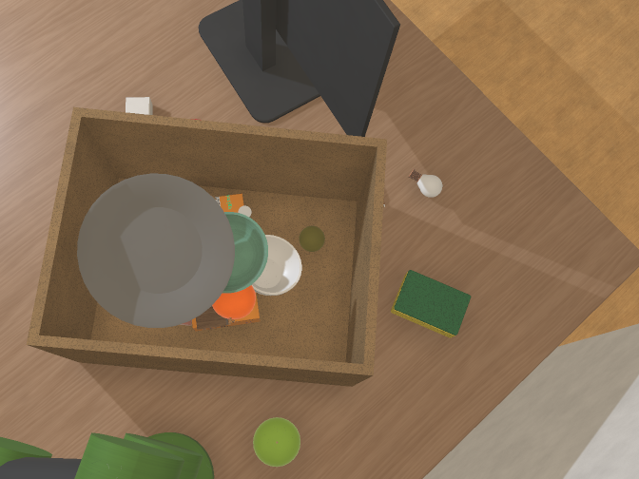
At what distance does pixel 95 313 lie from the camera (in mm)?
1002

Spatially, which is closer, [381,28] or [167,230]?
[381,28]

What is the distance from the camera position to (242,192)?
1.07 meters

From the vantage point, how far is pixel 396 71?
1.15 m

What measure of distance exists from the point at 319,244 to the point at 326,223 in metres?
0.06

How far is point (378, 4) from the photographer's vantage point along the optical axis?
689mm

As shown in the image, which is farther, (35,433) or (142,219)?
(35,433)

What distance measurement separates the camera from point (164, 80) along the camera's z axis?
1.11m

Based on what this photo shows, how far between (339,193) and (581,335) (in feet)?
3.06

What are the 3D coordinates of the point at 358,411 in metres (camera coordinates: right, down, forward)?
(0.056, 0.253, 0.992)

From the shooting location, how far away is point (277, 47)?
3.715 ft

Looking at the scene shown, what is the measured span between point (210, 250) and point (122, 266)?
11.3 cm

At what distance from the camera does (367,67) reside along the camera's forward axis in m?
0.80

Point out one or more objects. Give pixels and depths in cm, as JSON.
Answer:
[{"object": "ball", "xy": [312, 239], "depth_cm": 101.5}, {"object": "plate", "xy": [156, 250], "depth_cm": 86.3}, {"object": "bulb", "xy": [427, 183], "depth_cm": 106.0}, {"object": "sponge", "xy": [431, 304], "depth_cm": 100.6}]

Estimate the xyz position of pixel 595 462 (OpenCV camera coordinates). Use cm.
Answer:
(35.4, 28.6, 87.0)

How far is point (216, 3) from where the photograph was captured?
3.801 feet

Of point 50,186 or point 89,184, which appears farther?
point 50,186

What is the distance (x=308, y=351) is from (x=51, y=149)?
0.51 m
